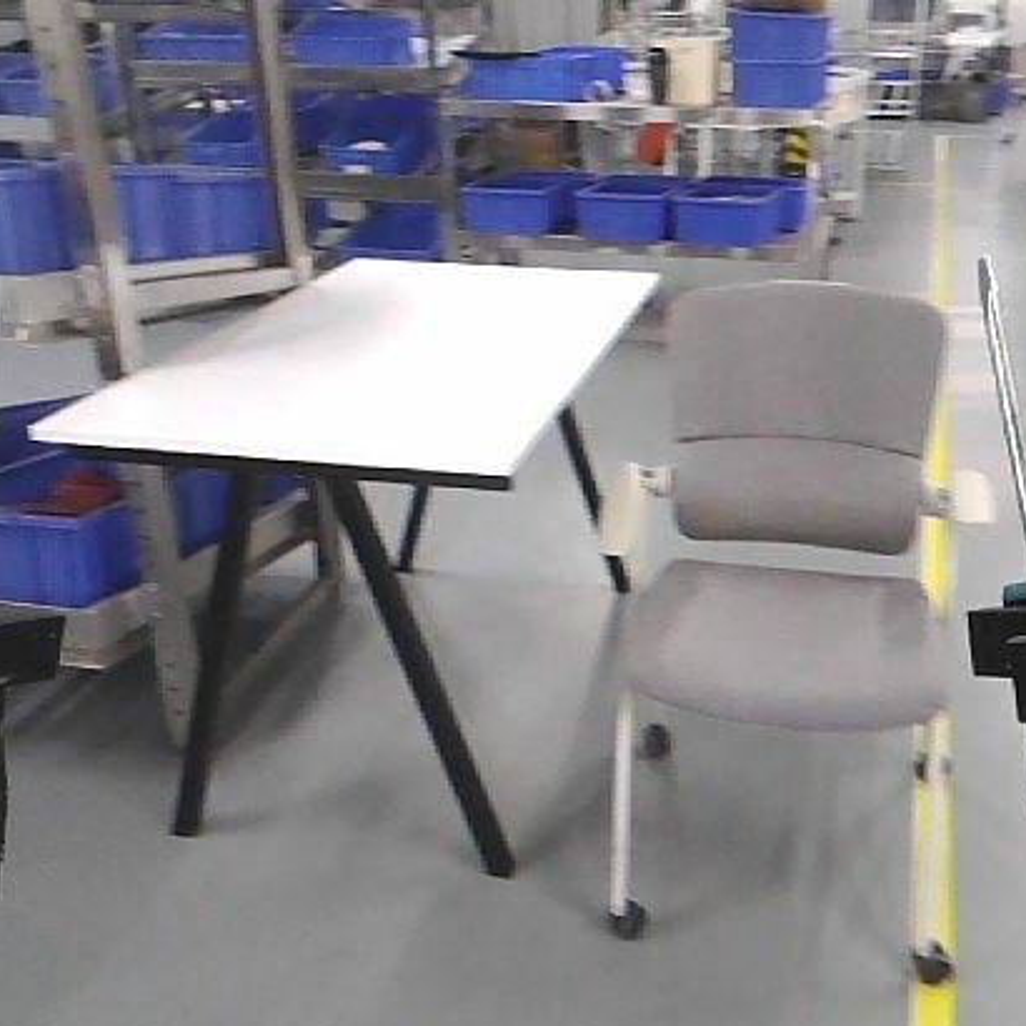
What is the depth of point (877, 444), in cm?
198.7
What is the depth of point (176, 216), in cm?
227.4
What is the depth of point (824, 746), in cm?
227.9
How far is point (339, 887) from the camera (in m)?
1.982
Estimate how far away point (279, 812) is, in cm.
212.1
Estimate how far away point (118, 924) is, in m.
1.940
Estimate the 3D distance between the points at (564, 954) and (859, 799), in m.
0.619
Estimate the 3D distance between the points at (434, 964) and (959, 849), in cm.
88.9
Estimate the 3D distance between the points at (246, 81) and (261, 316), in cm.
48.4
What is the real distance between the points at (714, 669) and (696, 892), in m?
0.433
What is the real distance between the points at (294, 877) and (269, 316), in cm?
101.7
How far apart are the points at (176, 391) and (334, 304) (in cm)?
49.2
